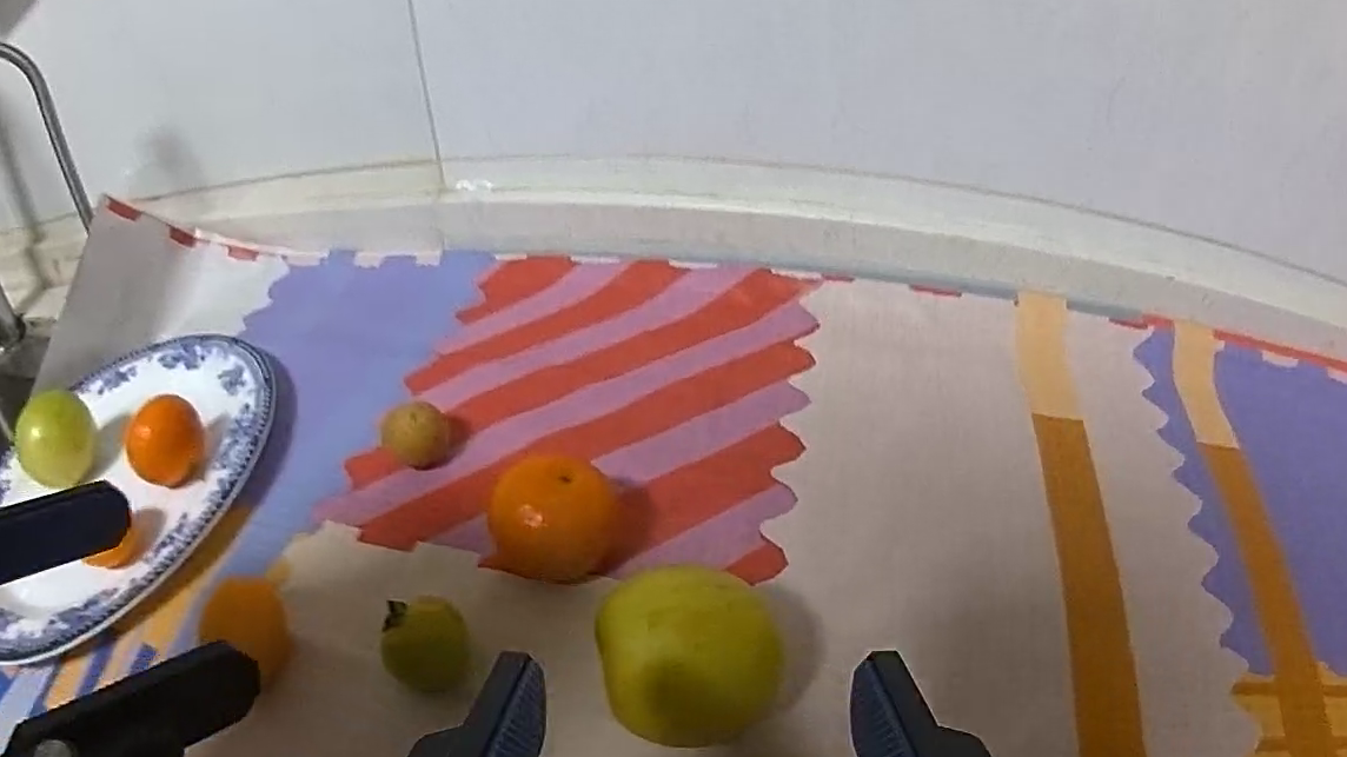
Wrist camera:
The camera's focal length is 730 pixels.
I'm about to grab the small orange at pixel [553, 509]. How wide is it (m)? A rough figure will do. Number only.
0.04
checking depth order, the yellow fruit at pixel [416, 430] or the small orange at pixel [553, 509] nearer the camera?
small orange
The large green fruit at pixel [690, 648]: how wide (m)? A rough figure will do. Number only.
0.05
